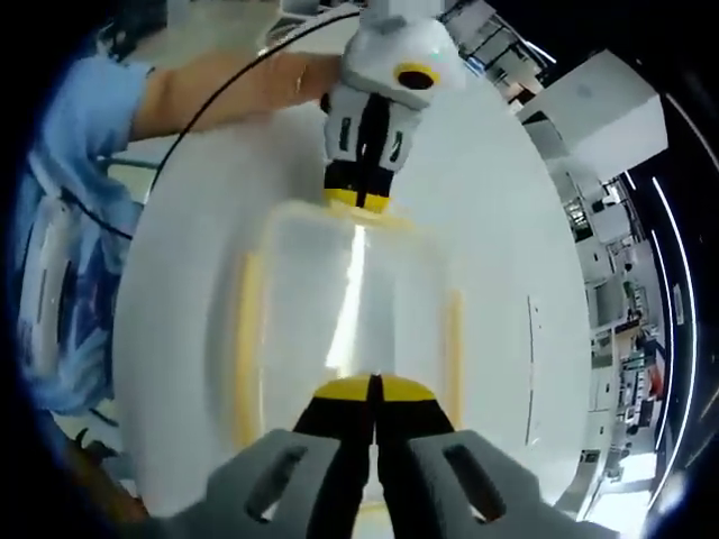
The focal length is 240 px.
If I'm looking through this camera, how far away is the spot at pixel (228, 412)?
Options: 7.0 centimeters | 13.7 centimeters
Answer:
13.7 centimeters
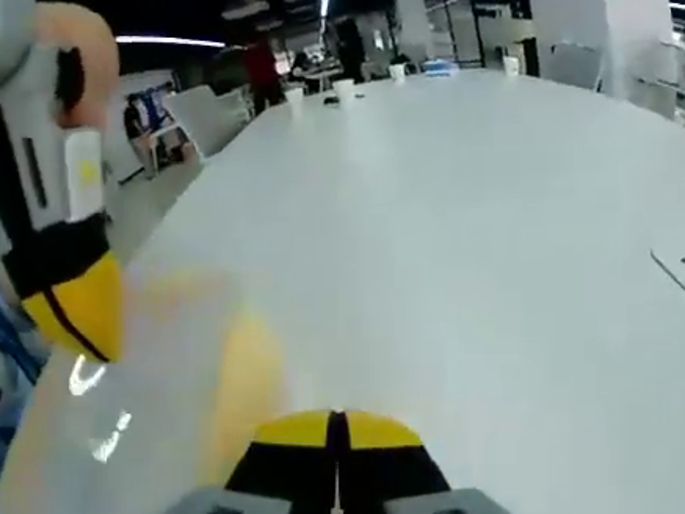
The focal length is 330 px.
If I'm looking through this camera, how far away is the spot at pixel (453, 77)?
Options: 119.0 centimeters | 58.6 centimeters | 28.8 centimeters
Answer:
119.0 centimeters
